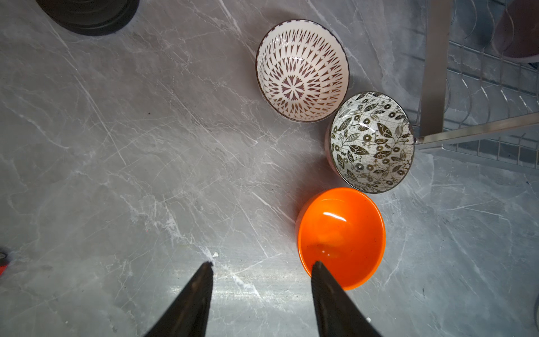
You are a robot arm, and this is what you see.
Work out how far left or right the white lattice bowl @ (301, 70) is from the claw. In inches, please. From here, 2 in to the right.
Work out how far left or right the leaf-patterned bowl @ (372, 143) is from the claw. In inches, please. From here, 6 in to the right.
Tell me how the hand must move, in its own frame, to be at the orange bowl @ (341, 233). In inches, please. It's 4 in to the right, 4 in down and 5 in forward in the gripper's frame.
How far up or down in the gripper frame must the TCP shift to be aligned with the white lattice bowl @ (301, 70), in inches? Nudge it 3 in up.
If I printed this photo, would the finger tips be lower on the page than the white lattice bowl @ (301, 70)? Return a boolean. True.
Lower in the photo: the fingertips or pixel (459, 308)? In the photo, pixel (459, 308) appears lower than the fingertips.
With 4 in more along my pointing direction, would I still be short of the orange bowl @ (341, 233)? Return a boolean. True
